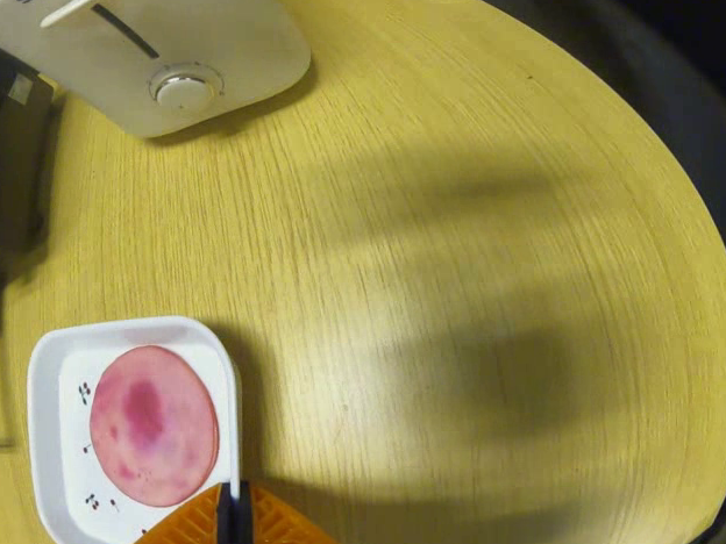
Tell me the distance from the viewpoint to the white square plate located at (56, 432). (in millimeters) 144 mm or so.
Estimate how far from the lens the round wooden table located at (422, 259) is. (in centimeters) It's about 15.6 cm away.
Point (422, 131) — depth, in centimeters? The depth is 18.0 cm.
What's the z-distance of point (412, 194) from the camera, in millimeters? Depth: 167 mm.
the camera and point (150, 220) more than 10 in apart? No
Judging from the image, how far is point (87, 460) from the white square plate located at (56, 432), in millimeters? Looks like 31 mm.
